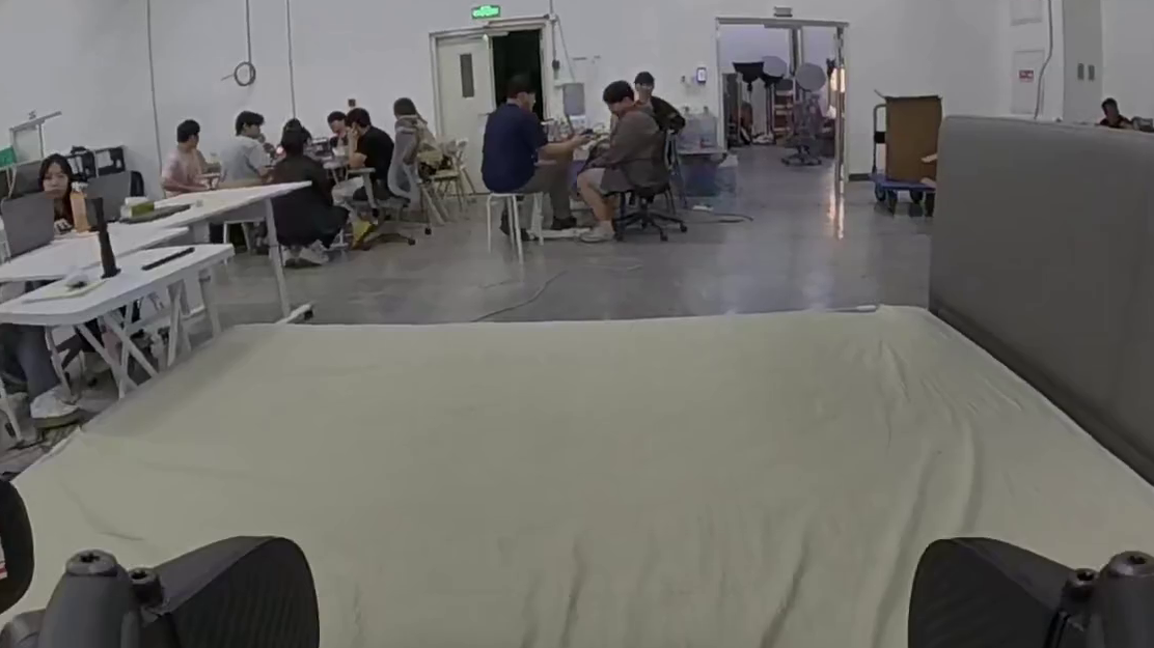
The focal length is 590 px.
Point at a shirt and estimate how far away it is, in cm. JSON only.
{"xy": [510, 158], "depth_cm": 399.1}
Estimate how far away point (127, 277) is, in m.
1.140
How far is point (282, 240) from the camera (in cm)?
392.8
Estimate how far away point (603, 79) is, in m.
6.834
